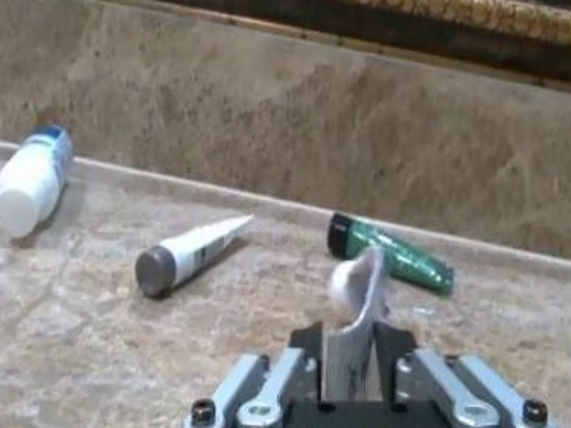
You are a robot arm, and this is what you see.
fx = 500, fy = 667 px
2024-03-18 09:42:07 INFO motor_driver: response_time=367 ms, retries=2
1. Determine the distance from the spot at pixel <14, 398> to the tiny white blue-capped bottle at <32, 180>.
About 15.2 cm.
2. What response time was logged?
367 ms
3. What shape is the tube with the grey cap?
It is a tapered tube, round at the cap and flat at the other end.
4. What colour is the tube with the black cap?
Shiny green.
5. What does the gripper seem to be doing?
It seems to be picking up or moving a whitish object above the countertop.
